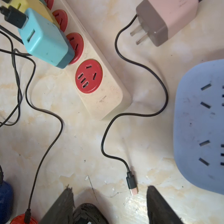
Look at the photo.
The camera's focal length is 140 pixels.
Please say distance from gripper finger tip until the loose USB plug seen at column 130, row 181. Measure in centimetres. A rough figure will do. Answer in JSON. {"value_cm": 7}
